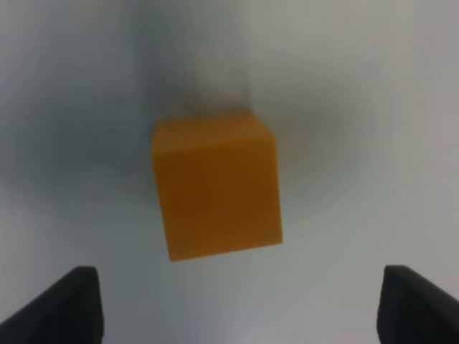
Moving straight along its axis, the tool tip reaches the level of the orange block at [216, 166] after 2.3 centimetres.
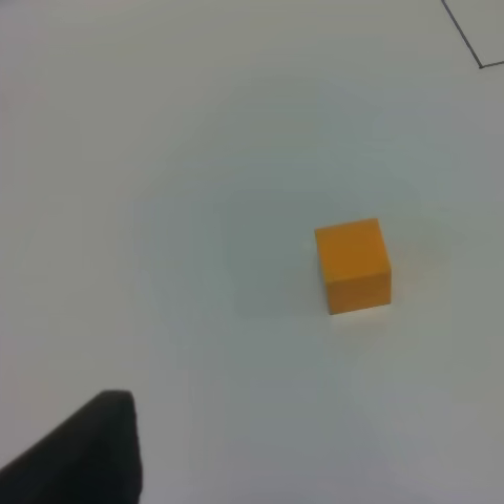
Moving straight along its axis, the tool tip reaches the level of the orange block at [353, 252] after 22.9 centimetres.
